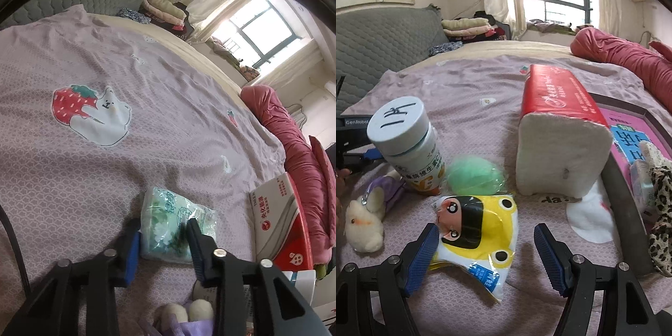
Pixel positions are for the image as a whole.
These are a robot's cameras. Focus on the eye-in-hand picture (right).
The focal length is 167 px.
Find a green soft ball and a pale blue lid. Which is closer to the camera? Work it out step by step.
Green soft ball: pixel (475, 176), depth ≈ 13.5 cm
Pale blue lid: pixel (407, 137), depth ≈ 9.7 cm
Comparison: 9.7 < 13.5
Answer: pale blue lid
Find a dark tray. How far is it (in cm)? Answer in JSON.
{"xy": [622, 191], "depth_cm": 12.2}
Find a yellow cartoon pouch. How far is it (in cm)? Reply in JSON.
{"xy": [477, 234], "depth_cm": 11.4}
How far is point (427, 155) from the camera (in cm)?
12.6
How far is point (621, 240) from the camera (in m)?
0.11
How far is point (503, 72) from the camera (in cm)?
39.3
